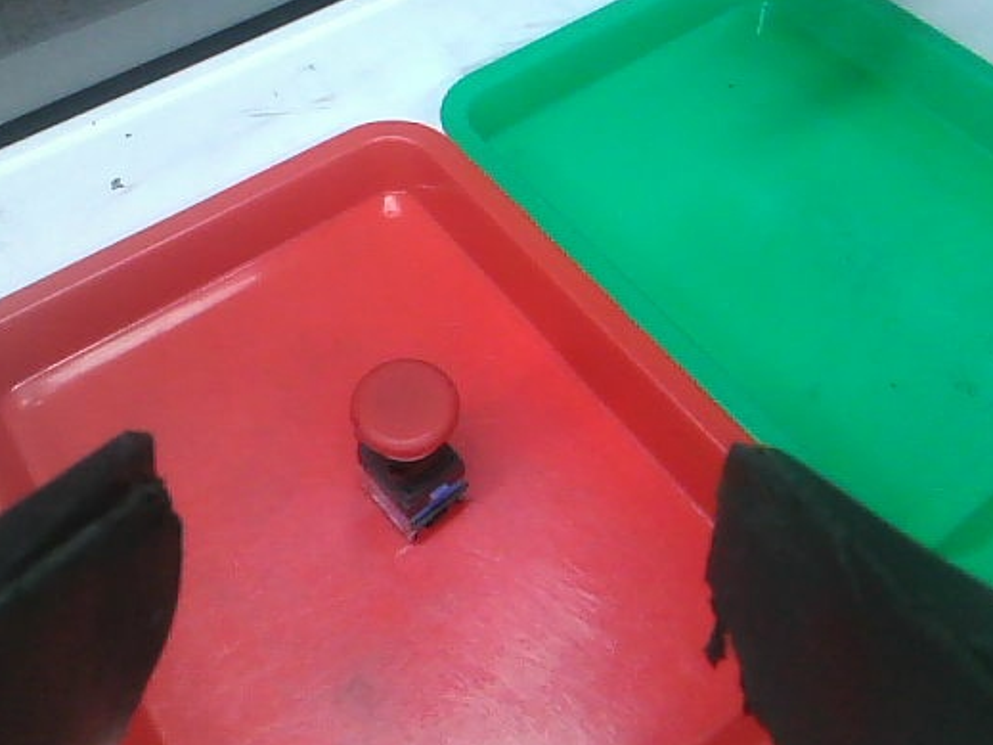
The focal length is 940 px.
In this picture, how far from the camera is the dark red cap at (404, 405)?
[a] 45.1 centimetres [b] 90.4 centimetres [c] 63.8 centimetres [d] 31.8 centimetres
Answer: [d] 31.8 centimetres
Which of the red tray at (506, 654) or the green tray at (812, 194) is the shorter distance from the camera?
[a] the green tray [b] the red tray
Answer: [b] the red tray
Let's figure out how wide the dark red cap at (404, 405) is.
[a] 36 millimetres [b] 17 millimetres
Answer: [a] 36 millimetres
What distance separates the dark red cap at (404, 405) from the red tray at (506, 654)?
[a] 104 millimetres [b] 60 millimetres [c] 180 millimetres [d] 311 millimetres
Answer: [a] 104 millimetres
